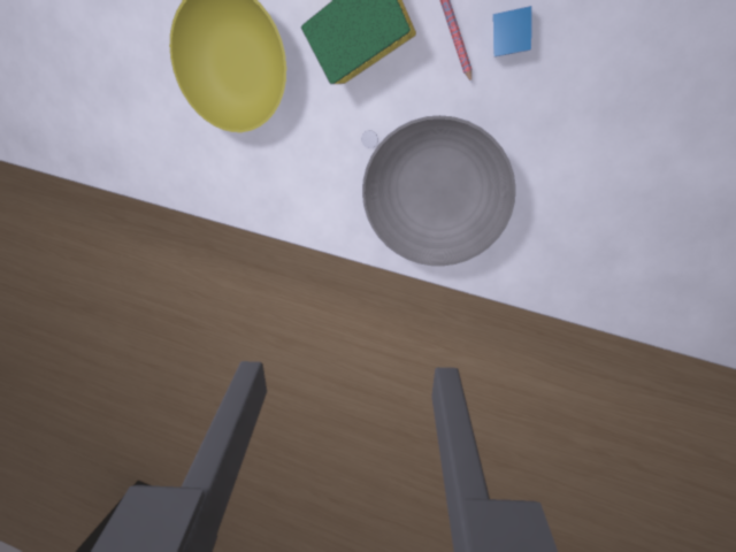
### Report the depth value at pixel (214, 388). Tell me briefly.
The camera's distance to pixel (214, 388) comes out to 69.6 inches.

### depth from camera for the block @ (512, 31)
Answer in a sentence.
The estimated depth of the block @ (512, 31) from the camera is 13.1 inches.

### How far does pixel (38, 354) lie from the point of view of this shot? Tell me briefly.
The range from the camera to pixel (38, 354) is 80.7 inches.

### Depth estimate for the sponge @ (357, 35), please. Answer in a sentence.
The z-distance from the camera to the sponge @ (357, 35) is 13.6 inches.

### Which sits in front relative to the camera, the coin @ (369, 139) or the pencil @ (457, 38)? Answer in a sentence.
Of the coin @ (369, 139) and the pencil @ (457, 38), the shallower in depth is the pencil.

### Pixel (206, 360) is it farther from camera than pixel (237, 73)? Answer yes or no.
yes

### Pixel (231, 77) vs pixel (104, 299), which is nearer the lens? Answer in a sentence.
Of pixel (231, 77) and pixel (104, 299), the lower depth value goes to pixel (231, 77).

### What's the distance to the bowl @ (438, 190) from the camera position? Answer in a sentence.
The image puts the bowl @ (438, 190) at a depth of 16.5 inches.

